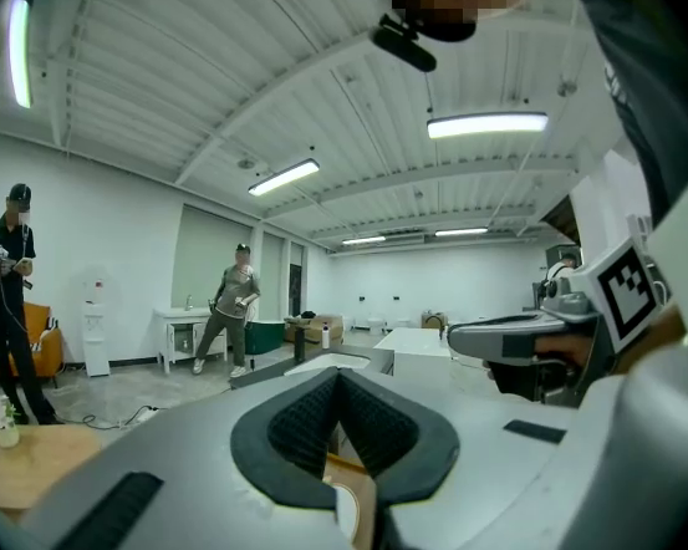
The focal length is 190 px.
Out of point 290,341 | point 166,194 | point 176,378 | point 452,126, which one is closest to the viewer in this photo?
point 452,126

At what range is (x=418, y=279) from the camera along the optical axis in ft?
16.484

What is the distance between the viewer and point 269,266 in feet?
13.708

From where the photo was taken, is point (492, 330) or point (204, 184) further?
point (204, 184)

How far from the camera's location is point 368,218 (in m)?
4.173

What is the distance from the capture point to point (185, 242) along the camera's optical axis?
246.0 centimetres

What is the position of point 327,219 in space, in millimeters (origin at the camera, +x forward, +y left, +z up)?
(4232, 366, 1279)

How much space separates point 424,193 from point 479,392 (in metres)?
3.064

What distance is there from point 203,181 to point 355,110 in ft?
8.369

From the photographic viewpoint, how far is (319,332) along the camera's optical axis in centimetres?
350.3

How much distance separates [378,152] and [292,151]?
41.73 inches

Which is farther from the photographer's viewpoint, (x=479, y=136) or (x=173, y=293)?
(x=173, y=293)

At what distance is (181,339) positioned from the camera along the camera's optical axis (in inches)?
79.37

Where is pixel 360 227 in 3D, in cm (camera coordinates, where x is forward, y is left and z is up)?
(453.7, -40.0, 117.5)

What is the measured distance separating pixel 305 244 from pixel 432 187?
3526mm

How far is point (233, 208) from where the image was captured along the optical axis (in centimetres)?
304.3

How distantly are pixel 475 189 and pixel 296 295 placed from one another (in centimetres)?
469.4

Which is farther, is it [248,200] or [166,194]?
[248,200]

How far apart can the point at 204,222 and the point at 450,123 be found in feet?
12.139

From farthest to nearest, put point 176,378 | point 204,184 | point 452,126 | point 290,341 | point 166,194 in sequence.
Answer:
point 290,341
point 204,184
point 166,194
point 176,378
point 452,126

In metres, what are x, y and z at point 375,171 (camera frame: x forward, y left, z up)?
(2.494, -0.453, 1.486)

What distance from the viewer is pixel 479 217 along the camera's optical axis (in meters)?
3.339

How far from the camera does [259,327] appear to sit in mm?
2935
